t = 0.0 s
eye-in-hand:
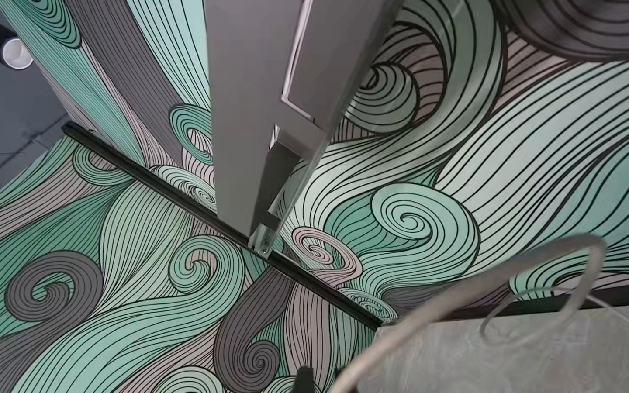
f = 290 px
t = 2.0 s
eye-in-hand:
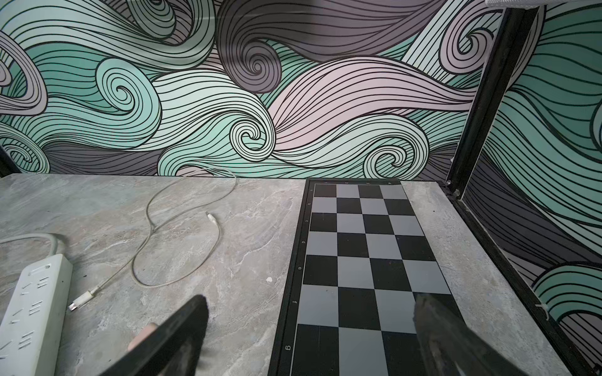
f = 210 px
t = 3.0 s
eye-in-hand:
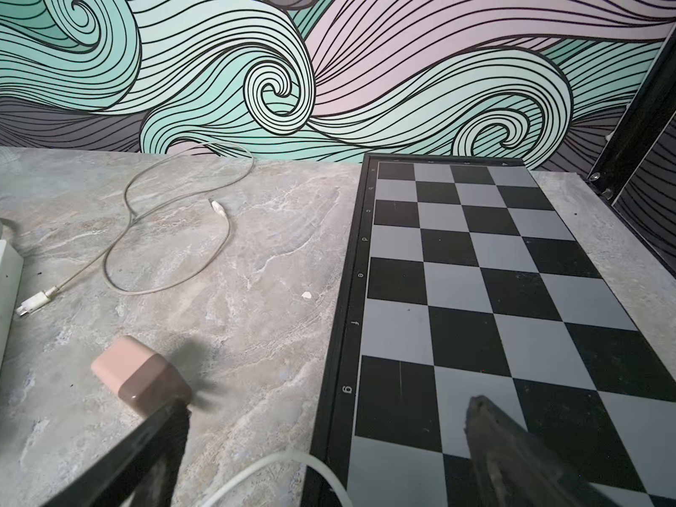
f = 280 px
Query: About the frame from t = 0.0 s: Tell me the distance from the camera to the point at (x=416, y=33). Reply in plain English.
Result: Roughly 24.5 centimetres.
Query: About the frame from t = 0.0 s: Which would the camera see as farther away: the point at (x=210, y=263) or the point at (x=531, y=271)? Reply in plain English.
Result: Probably the point at (x=210, y=263).
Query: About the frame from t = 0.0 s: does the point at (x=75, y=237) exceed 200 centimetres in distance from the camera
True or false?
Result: False.
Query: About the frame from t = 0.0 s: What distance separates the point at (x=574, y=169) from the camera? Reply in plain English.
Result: Somewhere near 25.7 centimetres.
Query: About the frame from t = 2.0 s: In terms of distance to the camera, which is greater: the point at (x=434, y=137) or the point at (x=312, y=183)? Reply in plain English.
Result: My answer is the point at (x=434, y=137).
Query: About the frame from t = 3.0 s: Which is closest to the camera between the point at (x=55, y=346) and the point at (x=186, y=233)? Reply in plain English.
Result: The point at (x=55, y=346) is nearer.
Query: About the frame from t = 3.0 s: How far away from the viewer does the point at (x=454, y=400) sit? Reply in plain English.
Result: Maybe 14.7 centimetres.
